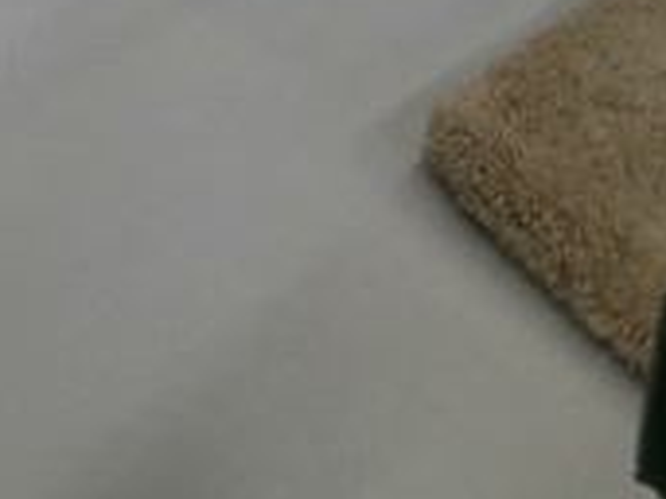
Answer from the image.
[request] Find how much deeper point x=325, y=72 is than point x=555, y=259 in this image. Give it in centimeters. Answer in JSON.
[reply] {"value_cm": 3.7}
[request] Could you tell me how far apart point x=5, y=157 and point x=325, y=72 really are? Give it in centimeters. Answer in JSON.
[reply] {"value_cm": 8.7}
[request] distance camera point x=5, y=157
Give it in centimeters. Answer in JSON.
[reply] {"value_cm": 19.0}
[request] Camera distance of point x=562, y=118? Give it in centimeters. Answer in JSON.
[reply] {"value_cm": 20.8}
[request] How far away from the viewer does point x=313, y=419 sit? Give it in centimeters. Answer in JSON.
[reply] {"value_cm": 17.0}
